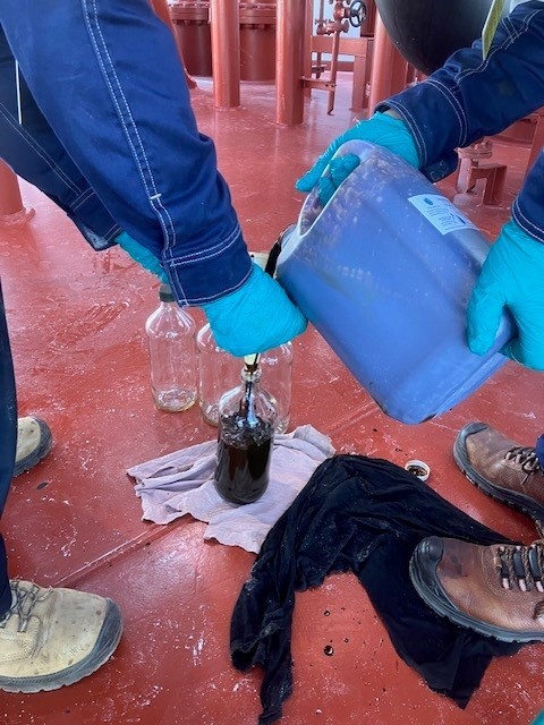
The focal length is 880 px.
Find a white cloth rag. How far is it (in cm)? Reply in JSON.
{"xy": [204, 502], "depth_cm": 130.8}
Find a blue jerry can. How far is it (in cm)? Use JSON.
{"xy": [392, 284], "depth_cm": 100.5}
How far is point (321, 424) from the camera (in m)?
1.480
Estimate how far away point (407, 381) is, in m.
1.021
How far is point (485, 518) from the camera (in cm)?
132.4
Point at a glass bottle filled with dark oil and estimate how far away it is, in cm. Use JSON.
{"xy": [245, 437], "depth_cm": 127.4}
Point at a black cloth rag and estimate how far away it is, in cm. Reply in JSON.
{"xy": [377, 555], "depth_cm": 124.3}
